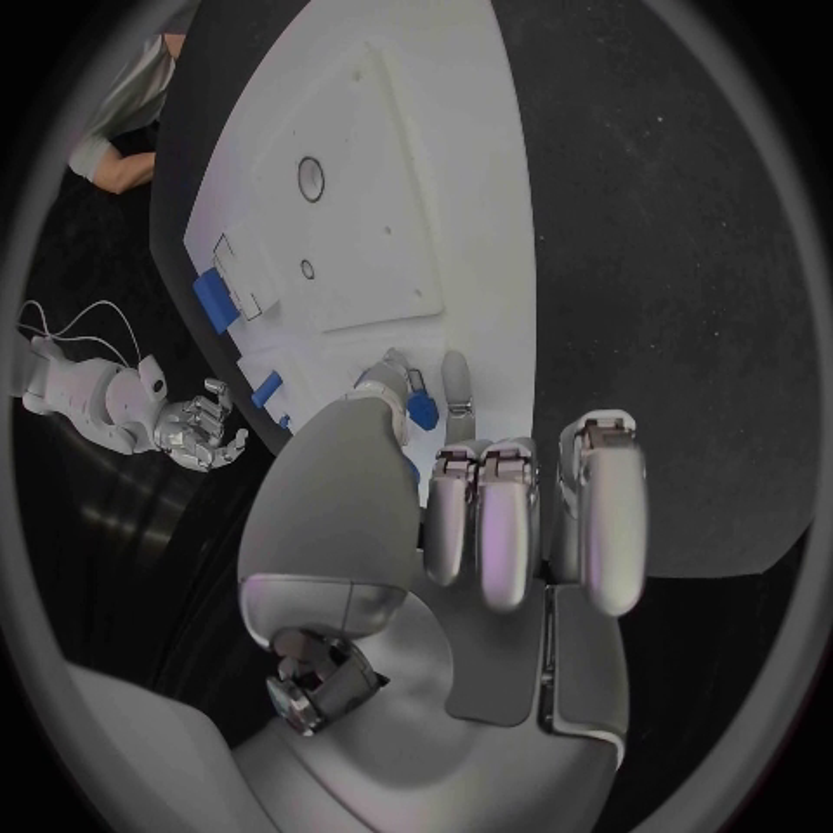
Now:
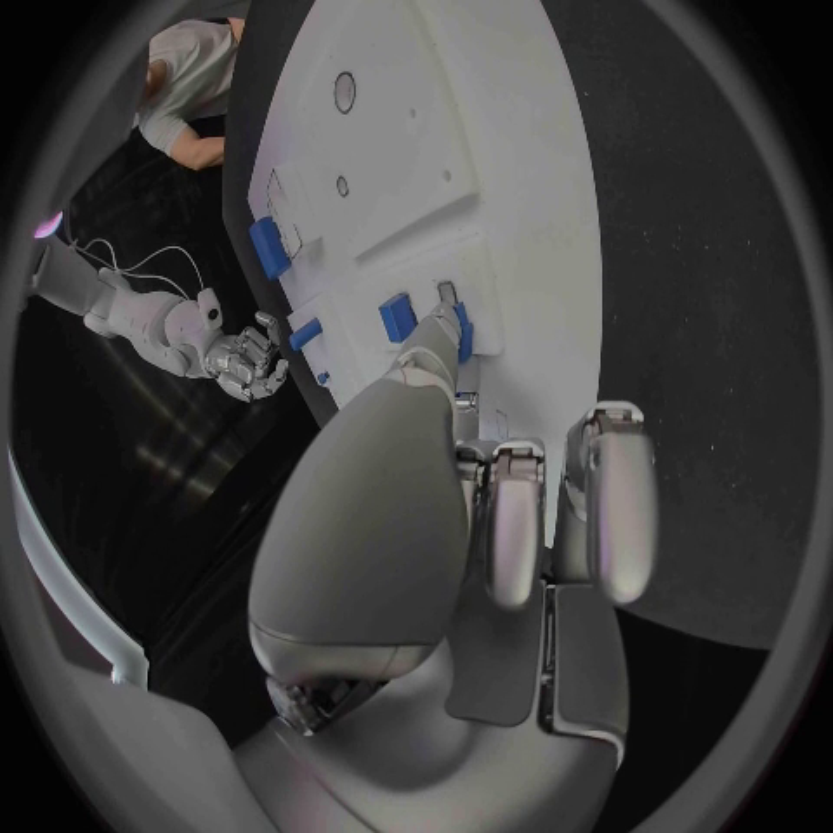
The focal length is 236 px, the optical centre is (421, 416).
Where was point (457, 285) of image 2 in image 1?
[423, 372]
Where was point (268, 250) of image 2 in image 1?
[215, 306]
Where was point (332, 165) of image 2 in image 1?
[295, 245]
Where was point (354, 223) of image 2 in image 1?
[321, 305]
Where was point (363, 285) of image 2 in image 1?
[329, 354]
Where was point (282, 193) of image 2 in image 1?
[234, 259]
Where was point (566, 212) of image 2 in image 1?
[513, 328]
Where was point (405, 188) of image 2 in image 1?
[377, 292]
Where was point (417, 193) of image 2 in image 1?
[389, 299]
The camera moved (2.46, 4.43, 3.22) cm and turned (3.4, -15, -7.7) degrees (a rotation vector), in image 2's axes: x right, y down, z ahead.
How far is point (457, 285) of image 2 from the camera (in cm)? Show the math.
In image 1: (423, 372)
Lens distortion: too large to triangulate
Depth by eye ~ 11.6 cm
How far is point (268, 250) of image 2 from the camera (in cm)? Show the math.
In image 1: (215, 306)
Lens distortion: too large to triangulate
Depth by eye ~ 20.9 cm
